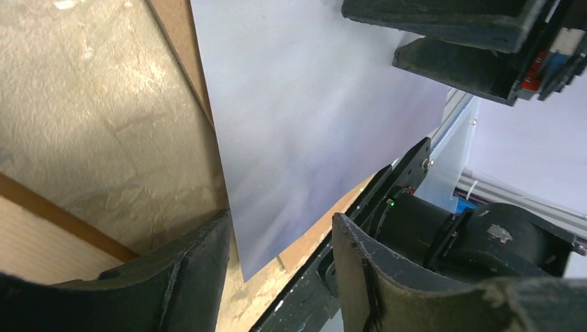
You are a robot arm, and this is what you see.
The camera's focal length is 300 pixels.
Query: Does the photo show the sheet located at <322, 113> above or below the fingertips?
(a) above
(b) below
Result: (a)
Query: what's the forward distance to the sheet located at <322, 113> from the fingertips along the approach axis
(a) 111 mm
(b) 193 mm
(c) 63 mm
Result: (c)
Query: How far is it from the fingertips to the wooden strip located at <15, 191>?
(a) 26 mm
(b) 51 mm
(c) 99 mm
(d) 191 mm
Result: (c)
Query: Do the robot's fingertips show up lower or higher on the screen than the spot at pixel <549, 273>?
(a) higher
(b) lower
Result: (a)
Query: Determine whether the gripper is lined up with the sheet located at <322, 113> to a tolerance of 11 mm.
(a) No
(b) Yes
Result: (a)
